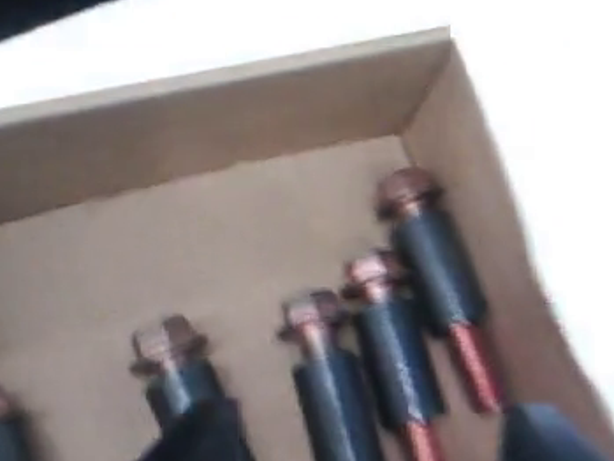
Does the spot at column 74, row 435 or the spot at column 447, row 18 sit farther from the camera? spot at column 447, row 18
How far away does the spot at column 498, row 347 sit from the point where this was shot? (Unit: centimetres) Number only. 24.2
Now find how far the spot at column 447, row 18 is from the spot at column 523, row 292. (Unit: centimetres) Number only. 10.4
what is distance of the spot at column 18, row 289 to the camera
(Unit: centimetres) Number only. 23.2
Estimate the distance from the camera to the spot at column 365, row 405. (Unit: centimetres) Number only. 22.8
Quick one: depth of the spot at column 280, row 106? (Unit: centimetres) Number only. 22.8
